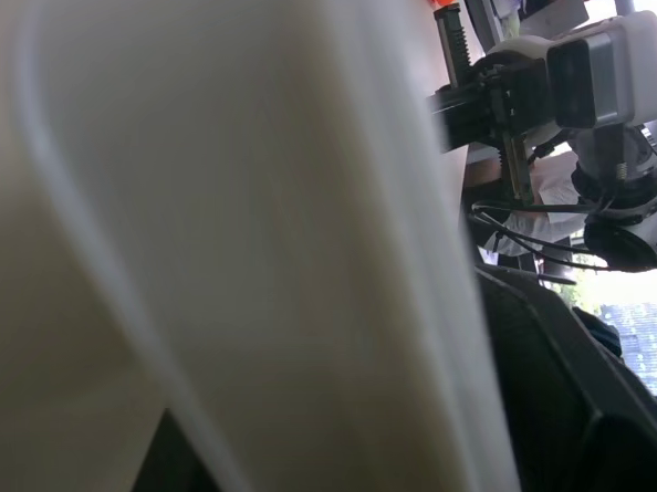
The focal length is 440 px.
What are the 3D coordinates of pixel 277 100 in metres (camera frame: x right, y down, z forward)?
(-0.009, -0.025, 0.074)

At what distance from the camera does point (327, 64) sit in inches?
2.47

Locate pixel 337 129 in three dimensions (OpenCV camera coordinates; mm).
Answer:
(1, -18, 69)

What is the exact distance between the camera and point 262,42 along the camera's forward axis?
0.063 metres

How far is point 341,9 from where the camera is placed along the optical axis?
6.4 centimetres

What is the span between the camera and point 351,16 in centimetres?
6.5

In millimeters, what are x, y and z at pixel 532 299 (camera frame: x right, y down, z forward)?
(33, 9, 71)

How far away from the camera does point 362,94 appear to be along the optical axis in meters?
0.064

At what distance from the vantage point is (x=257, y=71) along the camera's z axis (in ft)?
0.216

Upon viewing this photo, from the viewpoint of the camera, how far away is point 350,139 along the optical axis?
0.223 feet

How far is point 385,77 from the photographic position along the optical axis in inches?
2.57

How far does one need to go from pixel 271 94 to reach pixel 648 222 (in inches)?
15.01

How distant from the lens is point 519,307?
7.1 cm
